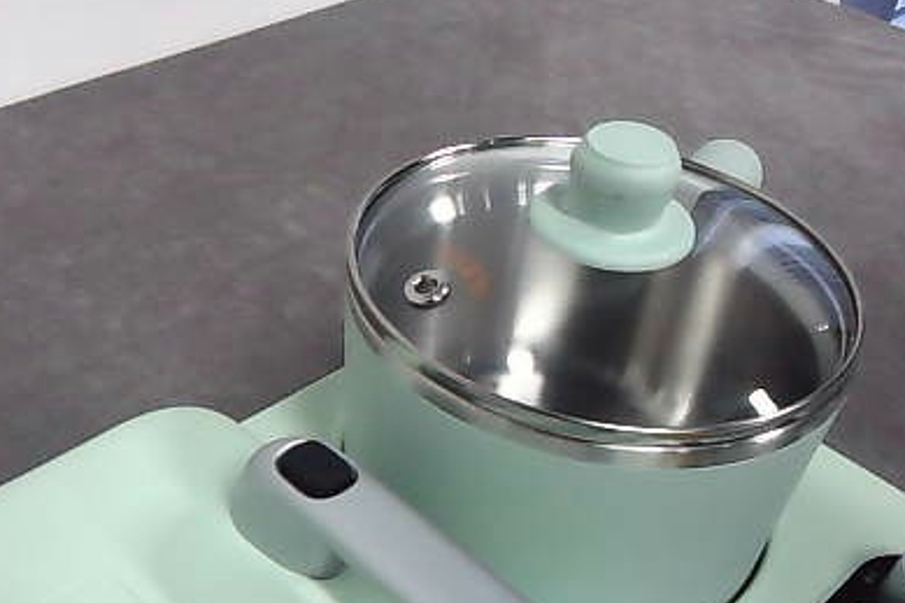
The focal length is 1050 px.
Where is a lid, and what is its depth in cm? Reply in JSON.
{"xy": [601, 271], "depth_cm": 30.9}
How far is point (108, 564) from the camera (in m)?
0.308
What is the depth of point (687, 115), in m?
0.727
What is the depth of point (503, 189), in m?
0.341
